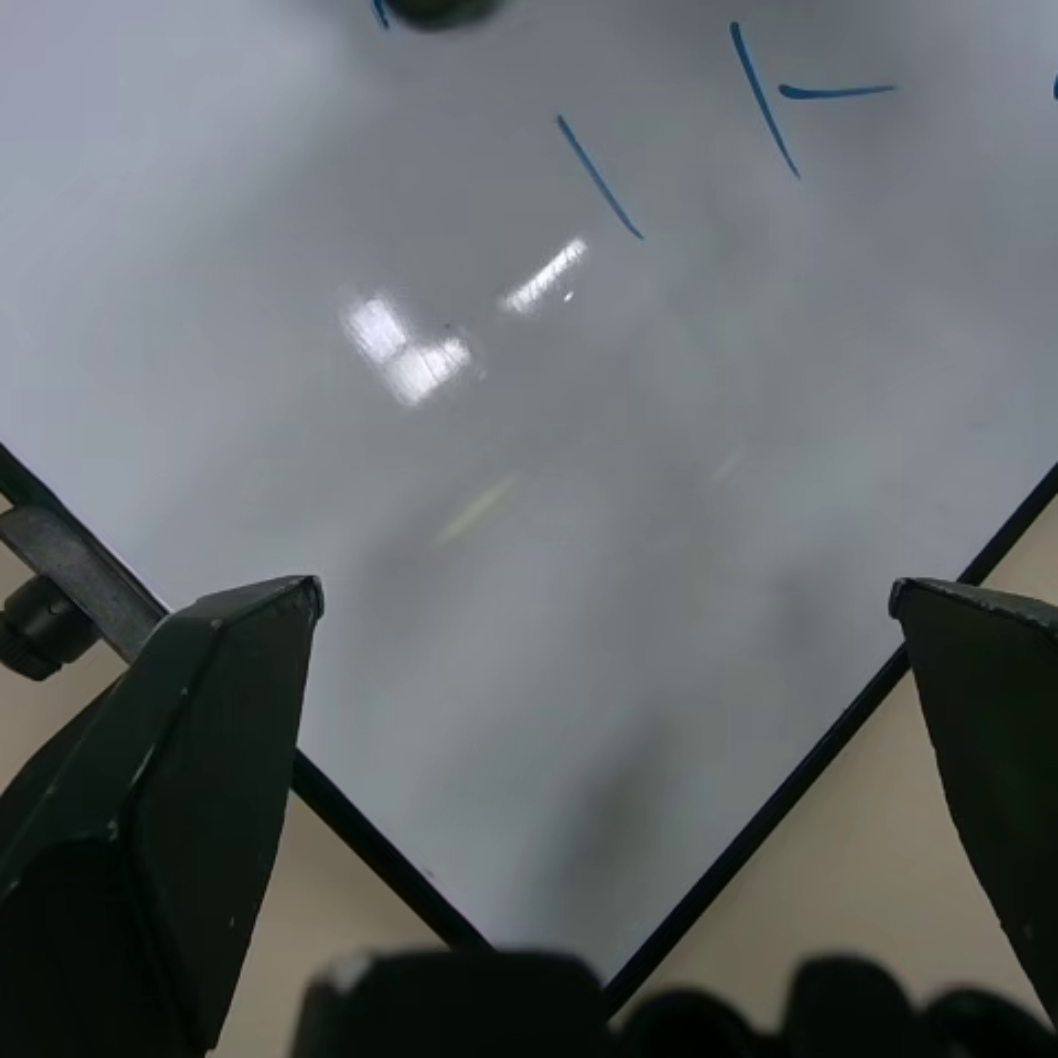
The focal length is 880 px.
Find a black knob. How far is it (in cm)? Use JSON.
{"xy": [29, 629], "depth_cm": 12.4}
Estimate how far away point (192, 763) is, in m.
0.068
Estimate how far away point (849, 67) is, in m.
0.179
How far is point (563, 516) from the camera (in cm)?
15.8
